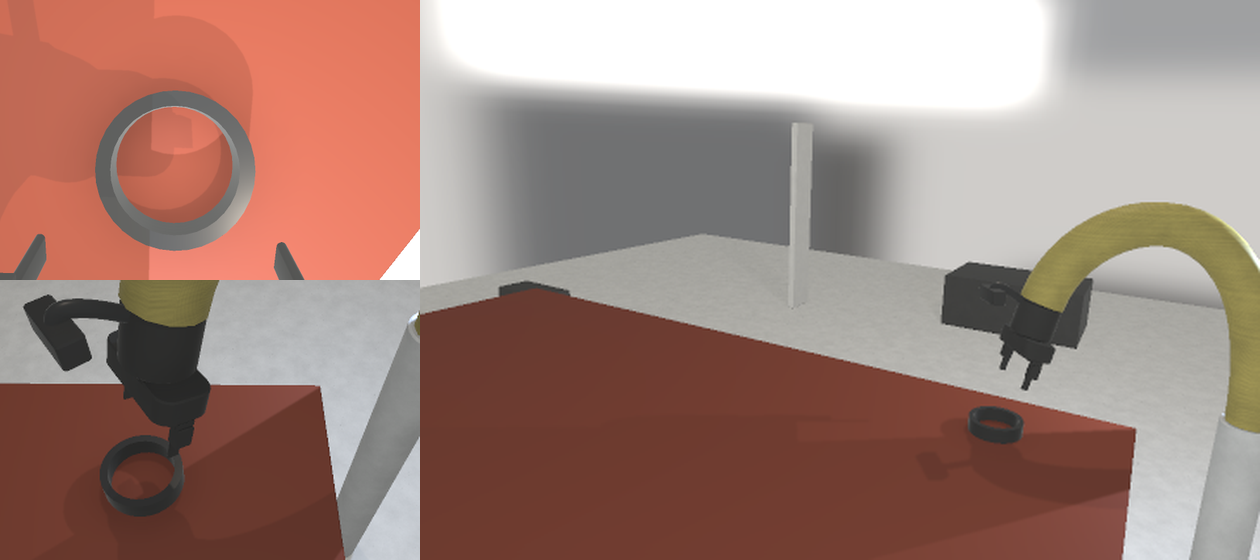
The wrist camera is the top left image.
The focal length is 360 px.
is the roll of tape on the gripper's right side
Format: JSON
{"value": true}
